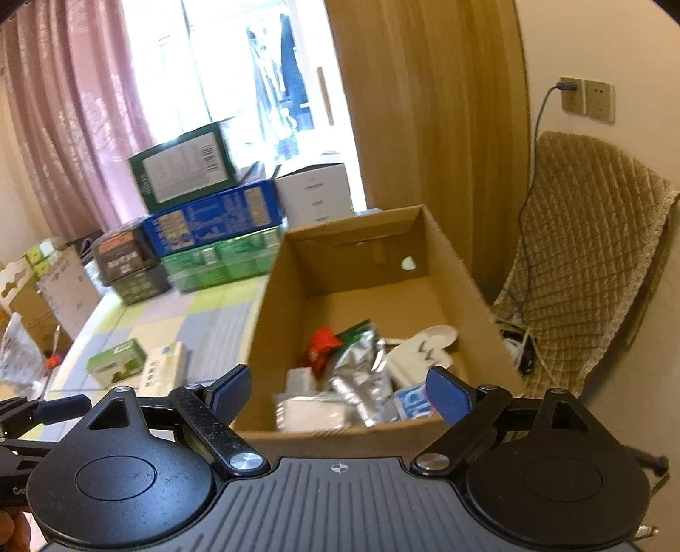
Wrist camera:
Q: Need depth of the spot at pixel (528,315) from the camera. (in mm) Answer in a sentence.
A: Its depth is about 773 mm.
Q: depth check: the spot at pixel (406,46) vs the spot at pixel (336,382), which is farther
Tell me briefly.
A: Looks like the spot at pixel (406,46).
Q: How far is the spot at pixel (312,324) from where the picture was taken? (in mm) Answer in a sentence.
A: I'd say 473 mm.
